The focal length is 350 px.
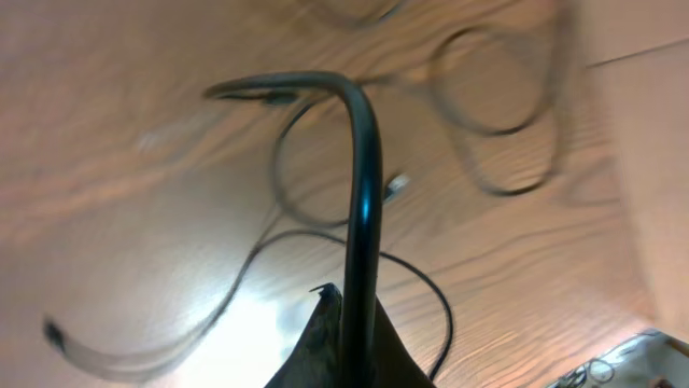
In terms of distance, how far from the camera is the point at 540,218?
1.493ft

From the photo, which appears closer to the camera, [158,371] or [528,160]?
[158,371]

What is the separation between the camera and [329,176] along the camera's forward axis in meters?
0.40

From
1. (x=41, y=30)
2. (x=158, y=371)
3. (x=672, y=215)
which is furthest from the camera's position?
(x=672, y=215)

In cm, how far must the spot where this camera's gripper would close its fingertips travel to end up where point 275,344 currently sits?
34.8

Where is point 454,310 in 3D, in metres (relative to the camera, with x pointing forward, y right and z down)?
(0.445, 0.145, 0.151)

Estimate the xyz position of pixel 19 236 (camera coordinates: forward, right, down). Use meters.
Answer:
(0.343, -0.319, 0.044)

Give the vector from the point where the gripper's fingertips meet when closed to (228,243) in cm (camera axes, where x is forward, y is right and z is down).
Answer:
(28.8, -12.3, 2.1)

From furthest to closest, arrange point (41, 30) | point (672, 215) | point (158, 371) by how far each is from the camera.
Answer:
point (672, 215) → point (158, 371) → point (41, 30)

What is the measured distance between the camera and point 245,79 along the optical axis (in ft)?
1.21

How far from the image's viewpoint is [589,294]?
482mm

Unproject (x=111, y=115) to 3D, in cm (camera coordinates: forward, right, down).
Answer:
(34.9, -23.1, -7.7)

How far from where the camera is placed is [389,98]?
40.2 centimetres

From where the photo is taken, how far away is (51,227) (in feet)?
1.14

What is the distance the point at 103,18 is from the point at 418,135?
34.8cm

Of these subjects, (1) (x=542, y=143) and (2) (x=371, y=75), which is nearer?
(2) (x=371, y=75)

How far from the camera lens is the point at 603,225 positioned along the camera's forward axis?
47.5 cm

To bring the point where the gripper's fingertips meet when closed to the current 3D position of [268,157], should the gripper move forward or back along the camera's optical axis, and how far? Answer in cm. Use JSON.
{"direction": "forward", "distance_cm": 28.7}

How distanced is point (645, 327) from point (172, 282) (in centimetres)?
64.9

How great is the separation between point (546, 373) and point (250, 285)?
1.390ft

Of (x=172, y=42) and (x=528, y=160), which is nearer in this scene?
(x=172, y=42)

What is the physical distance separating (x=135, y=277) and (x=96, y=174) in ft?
0.37

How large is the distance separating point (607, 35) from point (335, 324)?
51.8cm

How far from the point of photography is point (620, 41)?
406 mm

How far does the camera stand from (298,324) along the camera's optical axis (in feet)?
1.33

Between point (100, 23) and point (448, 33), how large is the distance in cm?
36.9

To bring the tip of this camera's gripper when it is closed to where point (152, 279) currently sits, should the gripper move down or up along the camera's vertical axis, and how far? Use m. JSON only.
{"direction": "down", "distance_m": 0.058}
